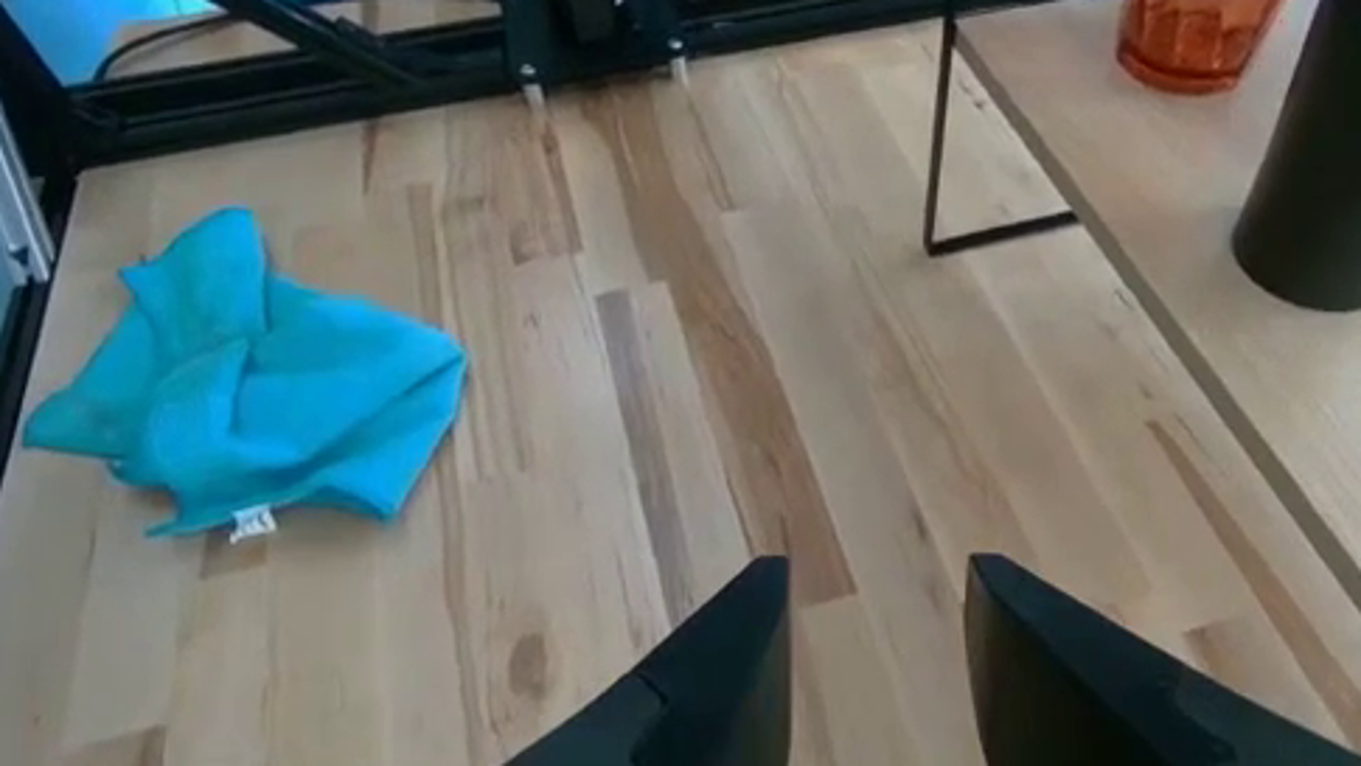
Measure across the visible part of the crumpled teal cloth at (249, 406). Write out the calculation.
True span ~ 14.3 cm
Endpoints: (170, 535), (322, 289)
Apparent span = sqrt((322 - 170)**2 + (535 - 289)**2) = 289 px
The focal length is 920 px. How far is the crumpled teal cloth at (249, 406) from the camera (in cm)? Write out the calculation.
Distance = focal length * true span / apparent span = 920 * 14.3 / 289 = 45.5 cm
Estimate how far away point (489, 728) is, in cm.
39.5
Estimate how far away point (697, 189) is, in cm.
60.5
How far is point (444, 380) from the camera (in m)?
0.495
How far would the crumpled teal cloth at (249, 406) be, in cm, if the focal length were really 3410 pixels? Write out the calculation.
Distance = focal length * true span / apparent span = 3410 * 14.3 / 289 = 168.7 cm
